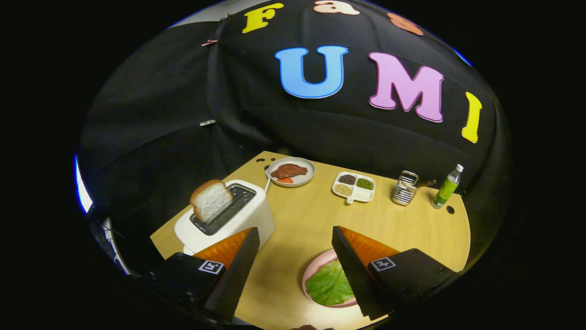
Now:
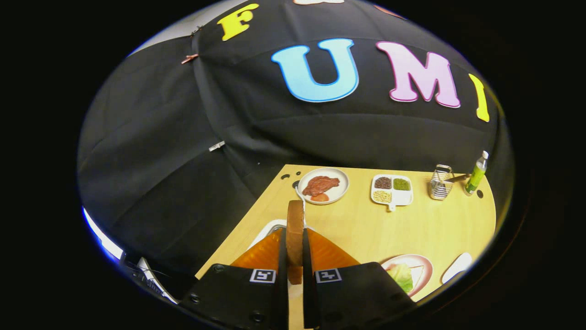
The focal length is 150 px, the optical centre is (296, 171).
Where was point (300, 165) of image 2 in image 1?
[276, 153]
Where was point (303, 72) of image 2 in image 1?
[297, 71]
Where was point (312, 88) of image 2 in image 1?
[301, 85]
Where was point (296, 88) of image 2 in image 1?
[287, 83]
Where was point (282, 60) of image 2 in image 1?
[283, 58]
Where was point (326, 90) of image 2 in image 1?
[312, 88]
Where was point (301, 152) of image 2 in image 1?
[280, 141]
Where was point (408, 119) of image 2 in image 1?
[384, 125]
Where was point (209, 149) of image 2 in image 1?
[200, 124]
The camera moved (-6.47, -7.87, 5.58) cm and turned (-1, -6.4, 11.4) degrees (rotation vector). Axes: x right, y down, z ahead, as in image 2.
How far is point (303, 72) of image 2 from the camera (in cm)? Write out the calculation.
Same point in image 1: (297, 71)
Lens distortion: too large to triangulate
Estimated depth ≈ 48.1 cm
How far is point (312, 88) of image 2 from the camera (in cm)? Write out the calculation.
Same point in image 1: (301, 85)
Lens distortion: too large to triangulate
Estimated depth ≈ 52.1 cm
